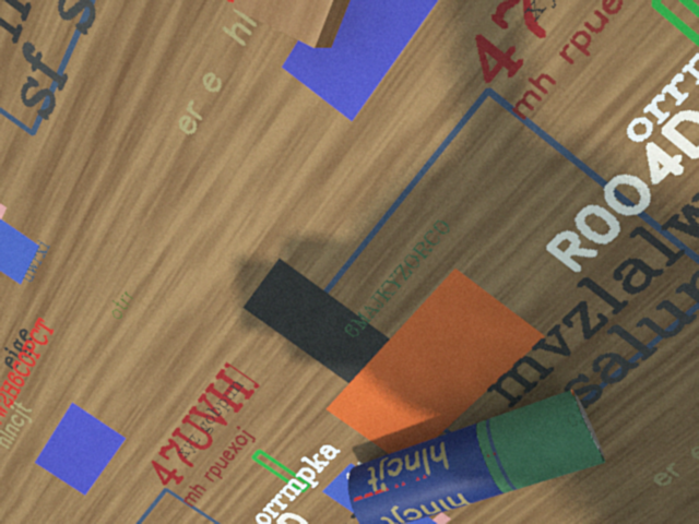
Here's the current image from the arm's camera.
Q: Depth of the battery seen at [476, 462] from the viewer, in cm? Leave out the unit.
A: 13.7
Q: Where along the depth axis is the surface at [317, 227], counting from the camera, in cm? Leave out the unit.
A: 13.8
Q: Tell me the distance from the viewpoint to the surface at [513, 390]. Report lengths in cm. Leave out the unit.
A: 14.6
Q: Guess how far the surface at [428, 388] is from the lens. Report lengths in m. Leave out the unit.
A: 0.150
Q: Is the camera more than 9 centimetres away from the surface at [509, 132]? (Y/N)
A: Y.
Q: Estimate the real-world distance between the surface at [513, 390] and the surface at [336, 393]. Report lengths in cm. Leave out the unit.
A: 4.8
